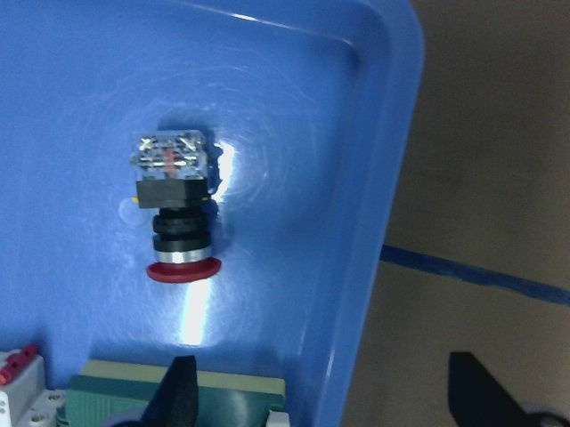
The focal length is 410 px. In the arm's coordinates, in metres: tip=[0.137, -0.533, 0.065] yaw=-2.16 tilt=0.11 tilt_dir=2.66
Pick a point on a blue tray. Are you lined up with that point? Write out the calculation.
Blue tray: at (301, 86)
Where the gripper would land: (308, 291)
Error right in the image: about -0.003 m
Error up in the image: about 0.110 m
Image right, in the arm's axes = (cos(yaw), sin(yaw)) = (cos(-2.16), sin(-2.16)) = (-0.556, -0.831)
Image up, in the arm's axes = (-sin(yaw), cos(yaw)) = (0.831, -0.556)
Move = error right * image right + error up * image up = -0.003 * (-0.556, -0.831) + 0.110 * (0.831, -0.556) = (0.093, -0.059) m
Target = tip + move = (0.137, -0.533) + (0.093, -0.059) = (0.230, -0.592) m
Distance to move = sqrt(0.093^2 + (-0.059)^2) = 0.110 m
Lined up (within 0.02 m)? 0.110 >= 0.02, so no
